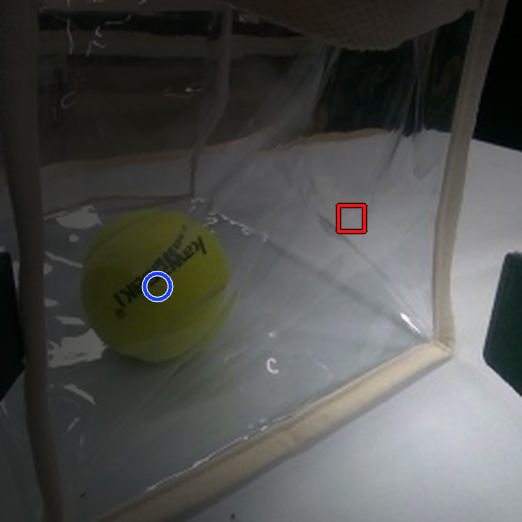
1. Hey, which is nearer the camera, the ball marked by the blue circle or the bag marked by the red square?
ball
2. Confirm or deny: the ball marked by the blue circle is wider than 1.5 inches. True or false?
true
